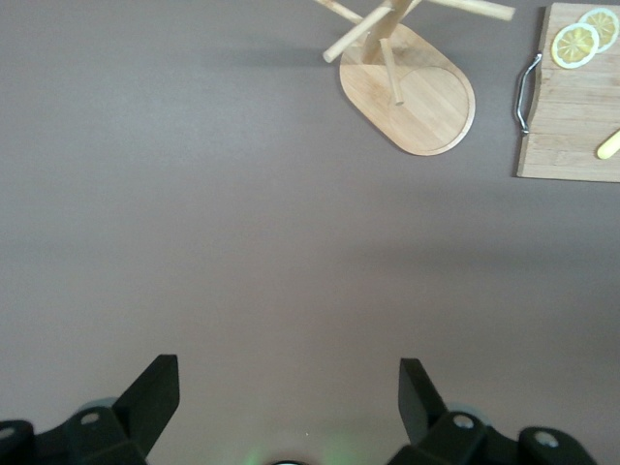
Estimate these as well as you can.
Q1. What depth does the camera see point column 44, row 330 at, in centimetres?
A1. 65.6 centimetres from the camera.

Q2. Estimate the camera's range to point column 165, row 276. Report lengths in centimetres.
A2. It's 63.0 centimetres away.

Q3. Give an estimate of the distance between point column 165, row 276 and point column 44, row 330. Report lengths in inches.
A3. 9.8 inches or so.

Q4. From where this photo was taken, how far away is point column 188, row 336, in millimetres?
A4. Estimated at 654 millimetres.

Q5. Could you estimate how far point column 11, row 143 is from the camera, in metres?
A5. It's roughly 0.585 metres from the lens.

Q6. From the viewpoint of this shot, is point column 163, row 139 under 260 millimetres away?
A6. no

